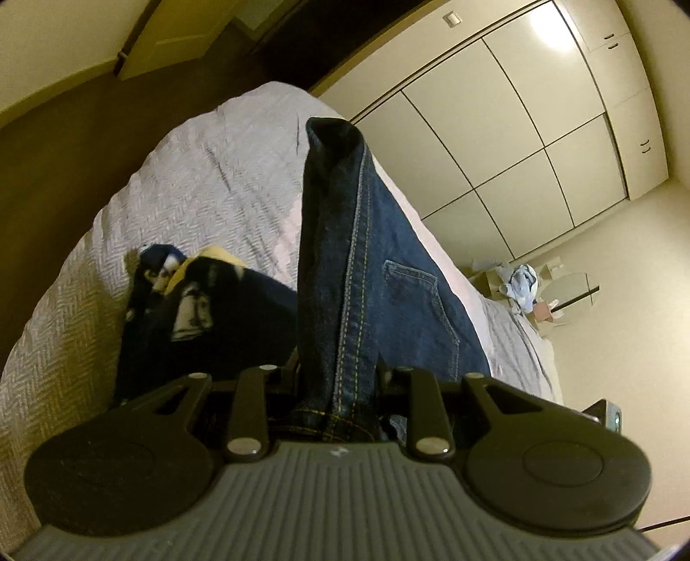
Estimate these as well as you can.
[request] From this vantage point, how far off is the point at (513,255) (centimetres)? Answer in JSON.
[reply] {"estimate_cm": 251.8}
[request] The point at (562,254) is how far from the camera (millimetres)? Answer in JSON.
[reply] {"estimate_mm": 2266}
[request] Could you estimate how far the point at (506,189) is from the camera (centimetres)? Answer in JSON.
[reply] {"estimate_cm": 210.7}
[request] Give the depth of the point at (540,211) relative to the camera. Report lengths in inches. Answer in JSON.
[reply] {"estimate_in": 85.9}
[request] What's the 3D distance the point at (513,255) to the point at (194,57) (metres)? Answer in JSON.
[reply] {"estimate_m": 2.908}
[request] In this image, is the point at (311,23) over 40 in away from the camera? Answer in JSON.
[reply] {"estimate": true}
